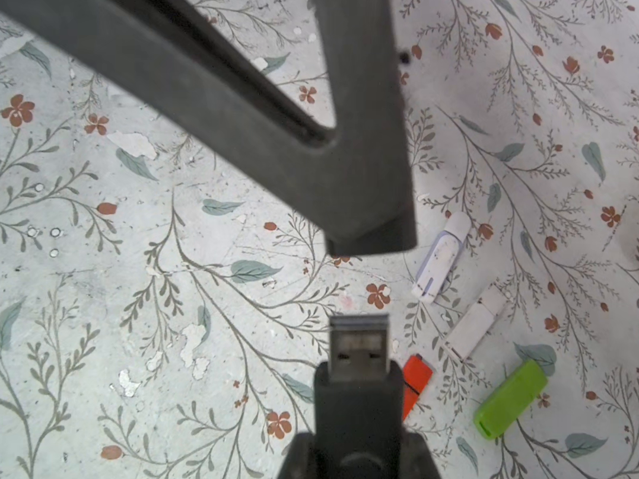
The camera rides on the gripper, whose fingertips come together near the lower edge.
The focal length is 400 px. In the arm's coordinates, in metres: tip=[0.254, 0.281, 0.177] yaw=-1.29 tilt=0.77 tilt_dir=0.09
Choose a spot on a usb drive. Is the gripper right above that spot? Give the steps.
Usb drive: at (356, 413)
Spot straight below the gripper: (360, 458)
Error right in the image ≈ -0.003 m
Error up in the image ≈ 0.011 m
Image right, in the arm's axes = (cos(yaw), sin(yaw)) = (cos(-1.29), sin(-1.29)) = (0.277, -0.961)
Image up, in the arm's axes = (-sin(yaw), cos(yaw)) = (0.961, 0.277)
Move = error right × image right + error up × image up = -0.003 × (0.277, -0.961) + 0.011 × (0.961, 0.277) = (0.010, 0.006) m
New position = tip + move = (0.254, 0.281) + (0.010, 0.006) = (0.264, 0.287) m
Distance to move = √(0.010² + 0.006²) = 0.012 m
Lined up (within 0.02 m)? 0.012 < 0.02, so yes
